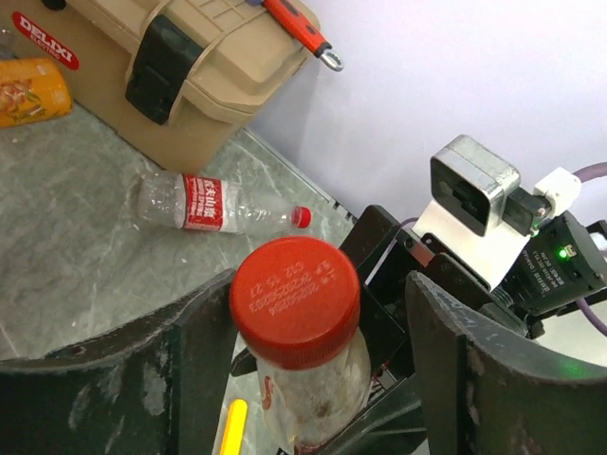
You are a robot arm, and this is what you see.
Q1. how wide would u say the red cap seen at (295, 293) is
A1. That'd be about 3.8 centimetres.

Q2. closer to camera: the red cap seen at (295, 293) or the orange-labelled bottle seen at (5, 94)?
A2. Going with the red cap.

